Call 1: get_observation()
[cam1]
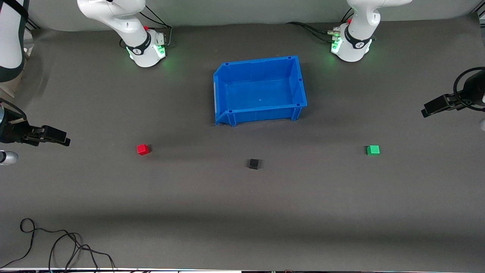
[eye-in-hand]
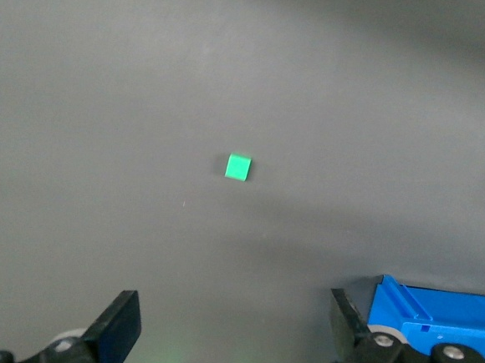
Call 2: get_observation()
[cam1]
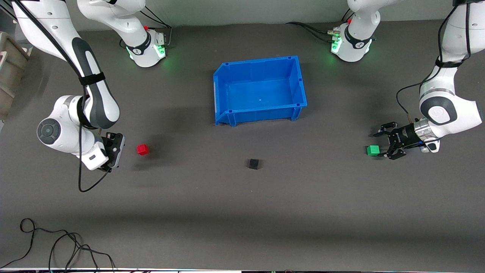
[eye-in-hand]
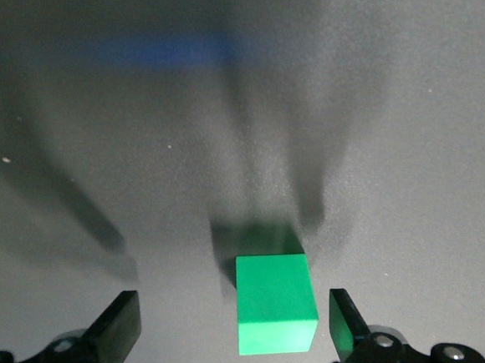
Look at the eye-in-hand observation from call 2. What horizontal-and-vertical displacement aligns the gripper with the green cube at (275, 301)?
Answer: Right 1.9 centimetres / up 1.4 centimetres
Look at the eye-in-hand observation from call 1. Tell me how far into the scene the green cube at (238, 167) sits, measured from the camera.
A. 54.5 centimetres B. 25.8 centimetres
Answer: A
